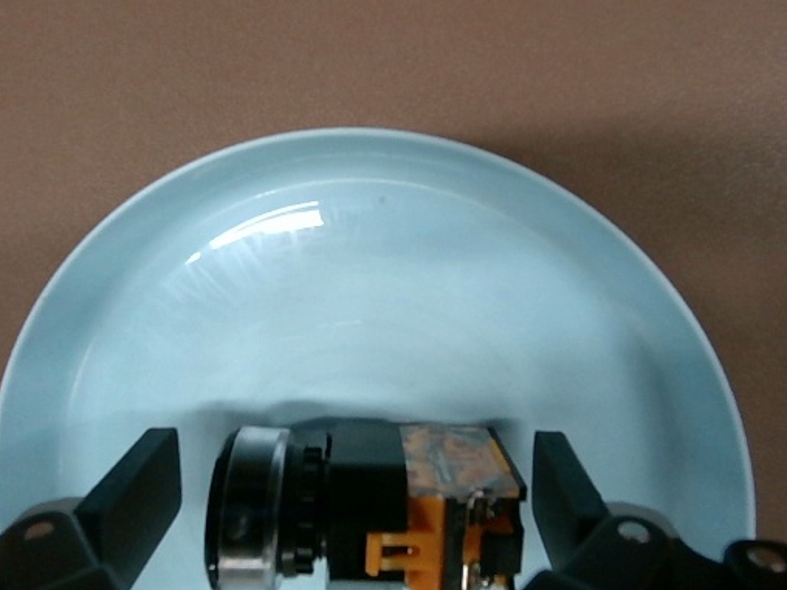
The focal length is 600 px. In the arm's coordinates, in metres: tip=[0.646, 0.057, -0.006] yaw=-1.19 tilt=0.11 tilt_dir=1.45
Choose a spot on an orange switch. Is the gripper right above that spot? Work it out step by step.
Orange switch: pixel (405, 502)
Going straight down, the gripper lands at: (356, 464)
Error right in the image ≈ 0.017 m
Error up in the image ≈ 0.008 m, after correcting for the viewing angle (in raw pixels, the point is below the landing spot)
Image right, in the arm's axes = (cos(yaw), sin(yaw)) = (cos(-1.19), sin(-1.19)) = (0.372, -0.928)
Image up, in the arm's axes = (-sin(yaw), cos(yaw)) = (0.928, 0.372)
Move = error right · image right + error up · image up = 0.017 · (0.372, -0.928) + 0.008 · (0.928, 0.372) = (0.014, -0.013) m
New position = tip + move = (0.646, 0.057) + (0.014, -0.013) = (0.660, 0.044) m
Distance to move = √(0.014² + (-0.013)²) = 0.019 m
Lined up (within 0.02 m)? 0.019 < 0.02, so yes
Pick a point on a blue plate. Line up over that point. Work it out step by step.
Blue plate: pixel (358, 276)
Going straight down, the gripper lands at: (356, 464)
Error right in the image ≈ 0.004 m
Error up in the image ≈ 0.053 m
Image right, in the arm's axes = (cos(yaw), sin(yaw)) = (cos(-1.19), sin(-1.19)) = (0.372, -0.928)
Image up, in the arm's axes = (-sin(yaw), cos(yaw)) = (0.928, 0.372)
Move = error right · image right + error up · image up = 0.004 · (0.372, -0.928) + 0.053 · (0.928, 0.372) = (0.051, 0.016) m
New position = tip + move = (0.646, 0.057) + (0.051, 0.016) = (0.697, 0.073) m
Distance to move = √(0.051² + 0.016²) = 0.053 m
Already lined up (within 0.02 m)? 0.053 ≥ 0.02, so no
